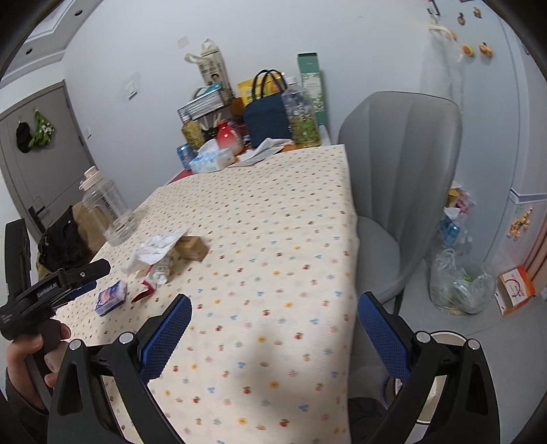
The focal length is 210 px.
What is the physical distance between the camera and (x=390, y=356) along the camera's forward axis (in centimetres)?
6.8

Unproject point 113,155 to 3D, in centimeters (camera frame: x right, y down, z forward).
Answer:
(-128.1, -62.9, 123.4)

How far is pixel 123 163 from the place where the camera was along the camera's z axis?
4.144 ft

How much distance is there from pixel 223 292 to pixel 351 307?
15.6 cm

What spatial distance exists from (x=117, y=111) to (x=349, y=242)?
166.8 centimetres

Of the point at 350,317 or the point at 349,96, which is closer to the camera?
the point at 350,317

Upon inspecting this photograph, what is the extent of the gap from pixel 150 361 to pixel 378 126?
74.3 centimetres

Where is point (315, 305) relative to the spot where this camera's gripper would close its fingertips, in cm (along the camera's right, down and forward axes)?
(4.2, 3.8, 7.7)

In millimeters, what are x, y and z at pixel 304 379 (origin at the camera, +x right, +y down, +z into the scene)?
(27, 126, 150)

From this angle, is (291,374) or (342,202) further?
(342,202)

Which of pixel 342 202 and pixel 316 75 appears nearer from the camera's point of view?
pixel 342 202

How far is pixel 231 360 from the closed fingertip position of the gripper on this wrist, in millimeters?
110

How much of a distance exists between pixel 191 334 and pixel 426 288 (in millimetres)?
1088

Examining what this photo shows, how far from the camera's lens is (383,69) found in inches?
25.36

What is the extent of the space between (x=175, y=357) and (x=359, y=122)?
778mm

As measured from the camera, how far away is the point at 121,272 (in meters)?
0.360

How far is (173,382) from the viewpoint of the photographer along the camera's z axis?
0.165 m

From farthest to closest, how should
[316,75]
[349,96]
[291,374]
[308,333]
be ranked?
1. [349,96]
2. [316,75]
3. [308,333]
4. [291,374]

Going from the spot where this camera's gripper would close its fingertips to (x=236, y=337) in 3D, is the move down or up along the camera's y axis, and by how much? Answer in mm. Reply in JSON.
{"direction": "down", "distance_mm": 72}

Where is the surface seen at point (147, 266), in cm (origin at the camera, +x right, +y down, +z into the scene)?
(-23.8, 6.2, 34.4)

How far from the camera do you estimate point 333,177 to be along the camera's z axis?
411mm

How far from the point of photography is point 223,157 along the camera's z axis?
0.639 meters

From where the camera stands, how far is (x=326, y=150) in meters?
0.529

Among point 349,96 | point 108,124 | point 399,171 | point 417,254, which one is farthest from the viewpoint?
point 108,124

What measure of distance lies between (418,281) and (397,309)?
29.0 cm

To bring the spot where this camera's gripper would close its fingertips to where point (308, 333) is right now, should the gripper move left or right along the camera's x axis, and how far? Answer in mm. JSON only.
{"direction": "right", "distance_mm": 33}

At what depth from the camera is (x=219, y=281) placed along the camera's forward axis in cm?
27.0
